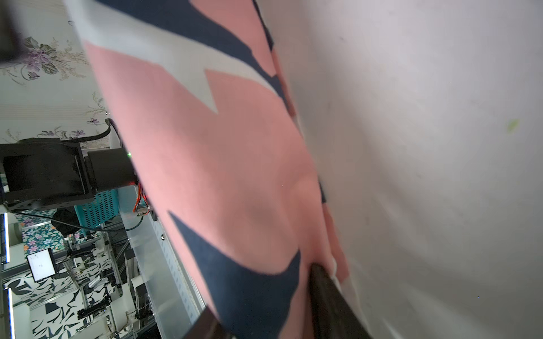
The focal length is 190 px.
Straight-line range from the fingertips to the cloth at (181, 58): 9.3 centimeters.
